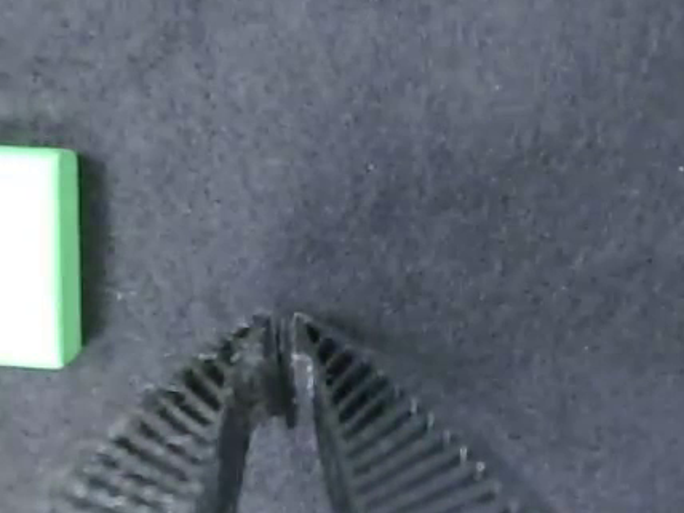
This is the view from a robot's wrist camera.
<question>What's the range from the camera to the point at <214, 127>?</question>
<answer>Approx. 12.0 cm.</answer>
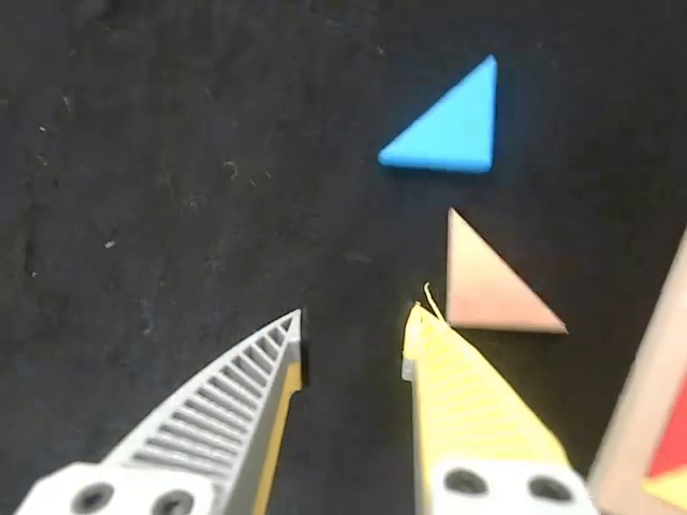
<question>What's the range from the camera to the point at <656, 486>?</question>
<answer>Approx. 15.0 cm.</answer>
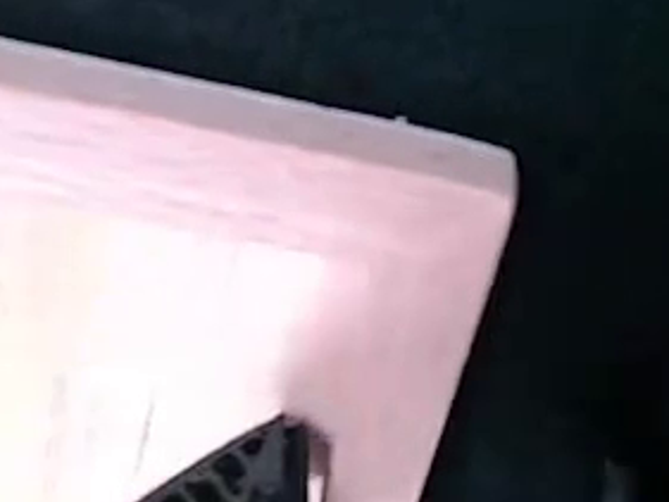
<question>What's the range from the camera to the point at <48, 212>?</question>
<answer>Approx. 11.9 cm.</answer>
